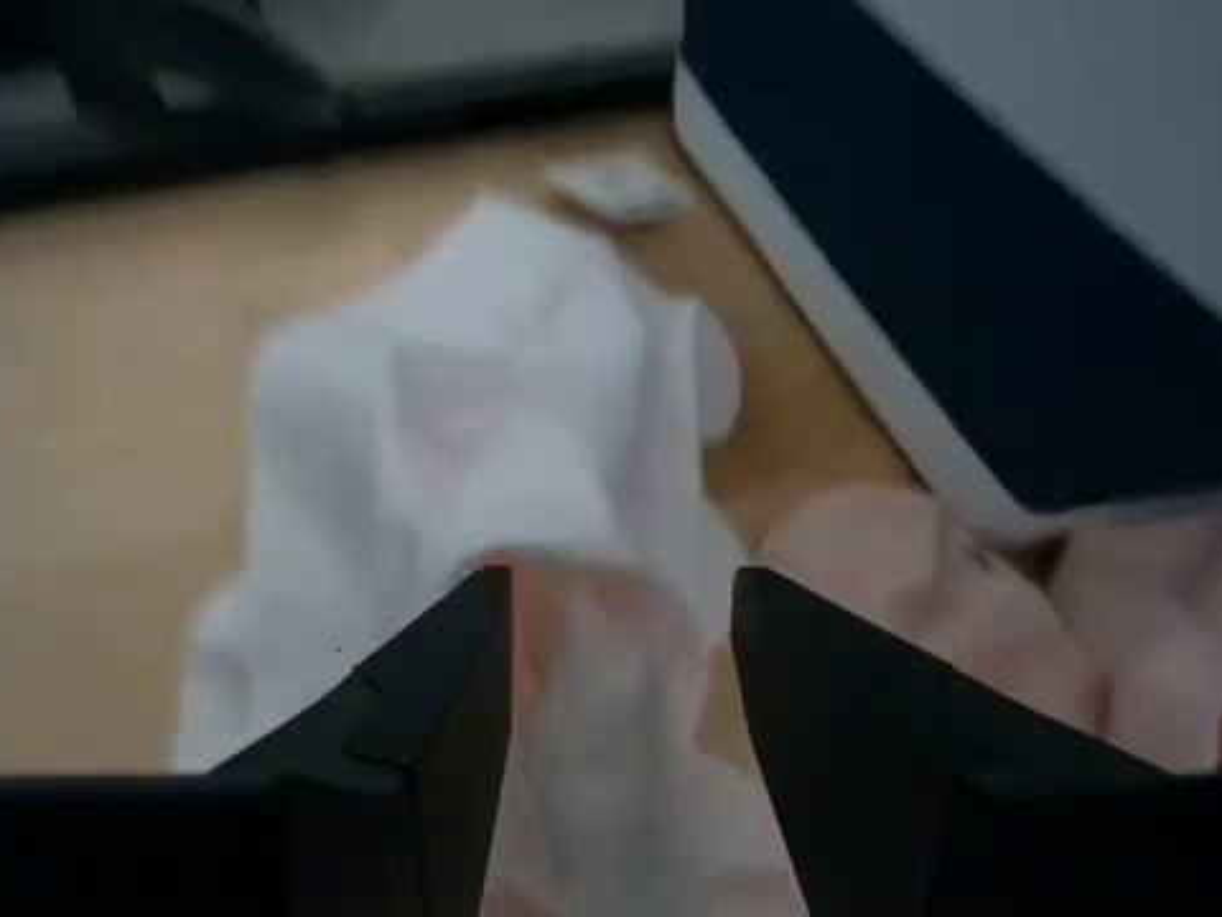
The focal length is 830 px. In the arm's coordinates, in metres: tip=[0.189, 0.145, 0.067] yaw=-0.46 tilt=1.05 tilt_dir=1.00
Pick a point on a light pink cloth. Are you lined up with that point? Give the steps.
Light pink cloth: pixel (1164, 653)
Where the gripper would land if lowered vertically: (585, 698)
Error right in the picture ≈ 0.116 m
Error up in the picture ≈ 0.017 m
Picture right, in the arm's axes = (cos(yaw), sin(yaw)) = (cos(-0.46), sin(-0.46)) = (0.896, -0.444)
Picture up, in the arm's axes = (-sin(yaw), cos(yaw)) = (0.444, 0.896)
Move = error right · picture right + error up · picture up = 0.116 · (0.896, -0.444) + 0.017 · (0.444, 0.896) = (0.111, -0.036) m
New position = tip + move = (0.189, 0.145) + (0.111, -0.036) = (0.300, 0.109) m
Length of the move = √(0.111² + (-0.036)²) = 0.117 m
Lined up (within 0.02 m)? 0.117 ≥ 0.02, so no
